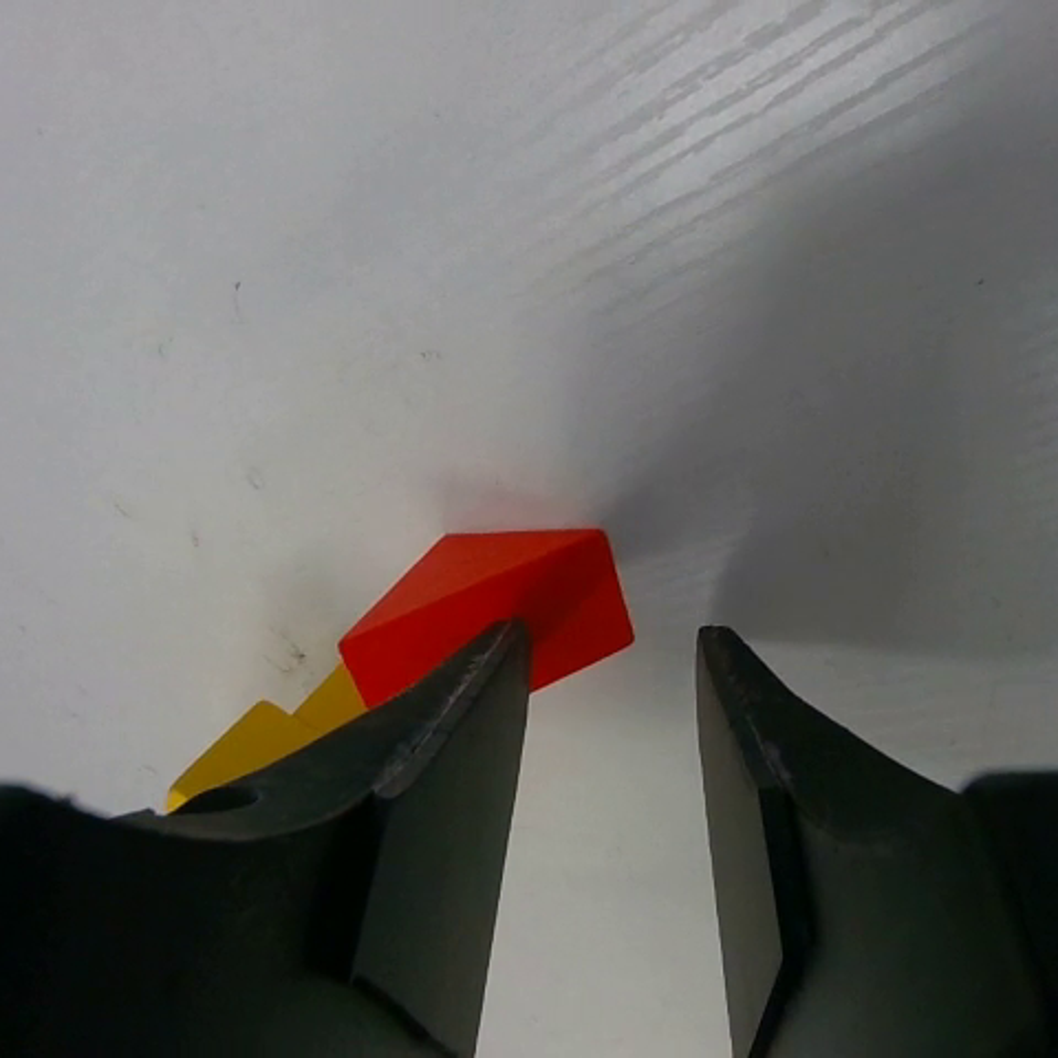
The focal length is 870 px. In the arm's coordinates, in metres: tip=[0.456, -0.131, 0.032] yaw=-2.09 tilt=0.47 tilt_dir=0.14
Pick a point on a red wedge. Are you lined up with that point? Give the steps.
Red wedge: pixel (488, 598)
Spot straight below the gripper: (617, 631)
Offset right in the image ≈ -0.018 m
Offset up in the image ≈ 0.011 m
Image right, in the arm's axes = (cos(yaw), sin(yaw)) = (cos(-2.09), sin(-2.09)) = (-0.496, -0.868)
Image up, in the arm's axes = (-sin(yaw), cos(yaw)) = (0.868, -0.496)
Move = offset right × image right + offset up × image up = -0.018 × (-0.496, -0.868) + 0.011 × (0.868, -0.496) = (0.018, 0.010) m
New position = tip + move = (0.456, -0.131) + (0.018, 0.010) = (0.474, -0.121) m
Distance to move = √(0.018² + 0.010²) = 0.021 m
Lined up (within 0.02 m)? 0.021 ≥ 0.02, so no
